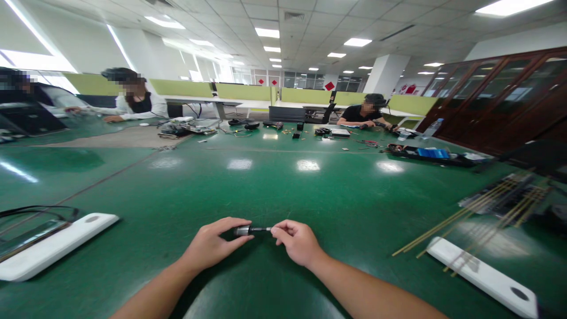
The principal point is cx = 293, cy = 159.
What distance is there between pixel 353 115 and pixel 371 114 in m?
0.19

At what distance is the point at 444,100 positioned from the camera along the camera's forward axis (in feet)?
11.77

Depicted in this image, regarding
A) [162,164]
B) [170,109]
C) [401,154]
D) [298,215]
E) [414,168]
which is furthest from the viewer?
[170,109]

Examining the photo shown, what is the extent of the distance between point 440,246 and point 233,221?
49.7cm

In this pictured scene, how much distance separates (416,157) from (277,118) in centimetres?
132.0

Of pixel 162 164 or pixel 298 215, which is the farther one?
pixel 162 164

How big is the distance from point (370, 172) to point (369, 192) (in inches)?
7.16

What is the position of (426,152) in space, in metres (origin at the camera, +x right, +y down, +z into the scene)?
(0.825, -0.061, 0.854)

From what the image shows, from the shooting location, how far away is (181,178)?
1.780 ft

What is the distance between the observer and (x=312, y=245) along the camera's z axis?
27.8cm

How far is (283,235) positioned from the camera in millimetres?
289

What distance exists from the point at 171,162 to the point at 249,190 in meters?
0.46

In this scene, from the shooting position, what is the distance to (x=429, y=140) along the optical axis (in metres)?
1.20

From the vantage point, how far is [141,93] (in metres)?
1.31

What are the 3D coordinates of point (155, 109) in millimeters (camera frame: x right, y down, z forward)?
(-1406, -687, 1392)

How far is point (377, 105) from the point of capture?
1.35 meters

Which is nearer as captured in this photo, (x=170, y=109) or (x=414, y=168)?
(x=414, y=168)

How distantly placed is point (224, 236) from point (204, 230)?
0.11 meters

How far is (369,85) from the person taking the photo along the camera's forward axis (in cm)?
563.9

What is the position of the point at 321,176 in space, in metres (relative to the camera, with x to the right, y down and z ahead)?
(0.119, 0.097, 0.605)

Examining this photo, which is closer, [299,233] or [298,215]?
[299,233]

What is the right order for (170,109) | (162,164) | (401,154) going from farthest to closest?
(170,109) → (401,154) → (162,164)

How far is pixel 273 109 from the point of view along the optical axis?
60.44 inches
